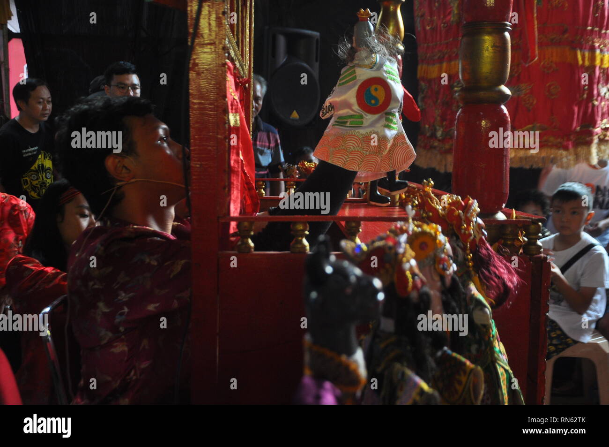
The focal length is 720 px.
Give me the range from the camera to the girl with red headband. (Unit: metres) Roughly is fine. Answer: 2.2 m
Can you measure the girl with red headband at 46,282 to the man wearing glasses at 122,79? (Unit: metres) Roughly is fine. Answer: 1.3 m
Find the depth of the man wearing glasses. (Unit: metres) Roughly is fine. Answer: 3.2 m
